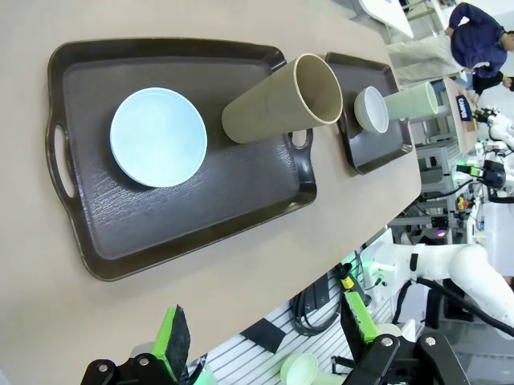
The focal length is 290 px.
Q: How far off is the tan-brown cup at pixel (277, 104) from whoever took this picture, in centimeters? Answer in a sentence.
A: Seen from the camera, the tan-brown cup at pixel (277, 104) lies at a depth of 33.2 cm.
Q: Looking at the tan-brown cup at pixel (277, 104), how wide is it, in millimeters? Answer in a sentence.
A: The physical width of the tan-brown cup at pixel (277, 104) comes out to 81 mm.
